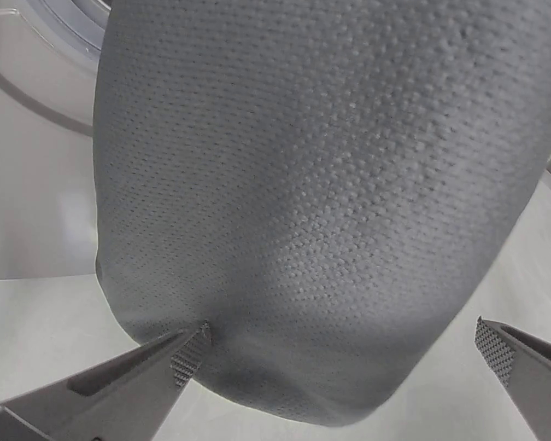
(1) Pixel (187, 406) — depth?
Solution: 33.0 centimeters
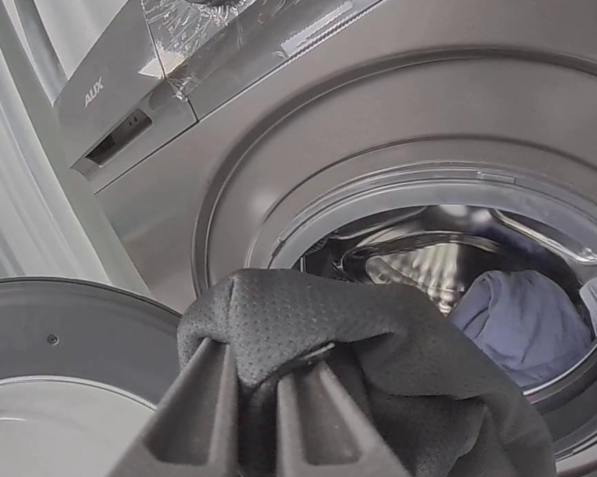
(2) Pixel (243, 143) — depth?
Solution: 24.5 centimeters
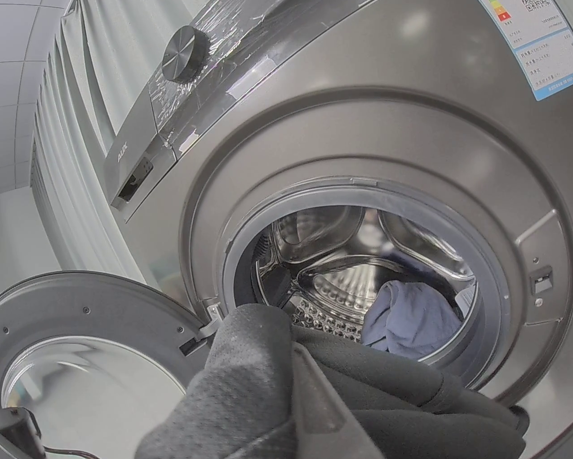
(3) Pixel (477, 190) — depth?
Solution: 14.3 centimeters
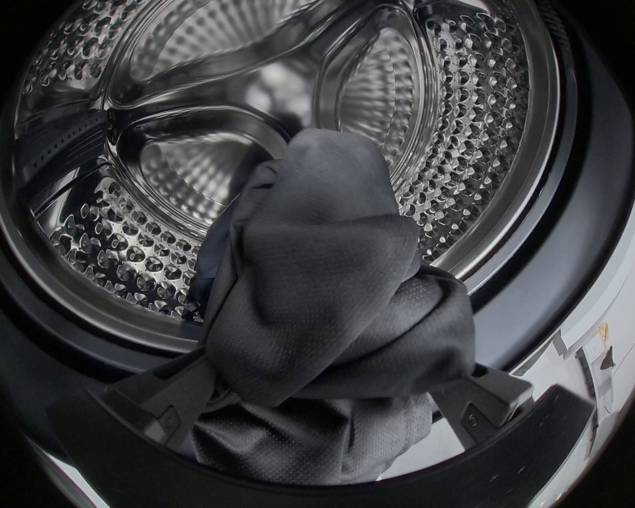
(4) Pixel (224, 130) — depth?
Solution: 16.7 centimeters
